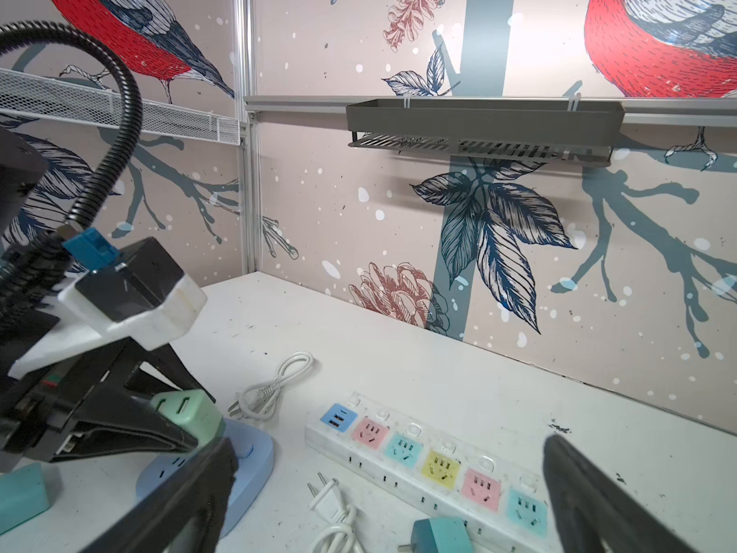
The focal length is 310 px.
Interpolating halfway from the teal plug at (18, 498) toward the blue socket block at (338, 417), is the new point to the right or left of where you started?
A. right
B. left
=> A
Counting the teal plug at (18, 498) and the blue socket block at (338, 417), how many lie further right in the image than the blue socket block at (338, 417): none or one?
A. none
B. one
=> A
